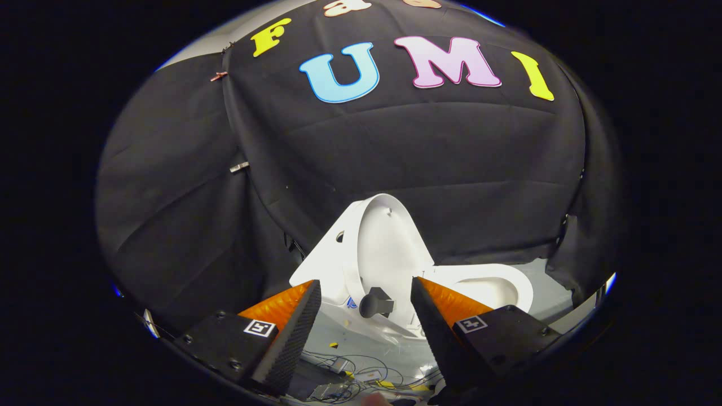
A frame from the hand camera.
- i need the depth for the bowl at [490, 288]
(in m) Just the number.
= 0.486
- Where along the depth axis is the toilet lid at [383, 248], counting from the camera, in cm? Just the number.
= 44.2
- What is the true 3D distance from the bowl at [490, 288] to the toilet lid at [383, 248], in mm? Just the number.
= 453
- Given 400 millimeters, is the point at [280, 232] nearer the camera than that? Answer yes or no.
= no
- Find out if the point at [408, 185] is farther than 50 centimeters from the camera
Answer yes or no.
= yes
